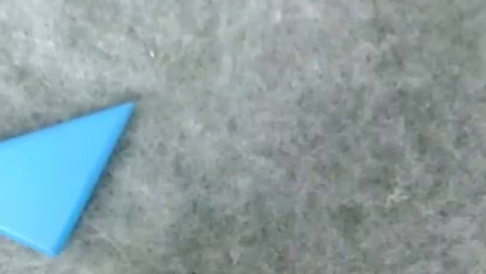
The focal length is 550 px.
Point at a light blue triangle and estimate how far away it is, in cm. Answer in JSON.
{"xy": [26, 183], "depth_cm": 10.6}
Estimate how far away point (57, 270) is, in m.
0.12
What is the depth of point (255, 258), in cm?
12.2
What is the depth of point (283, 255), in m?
0.12
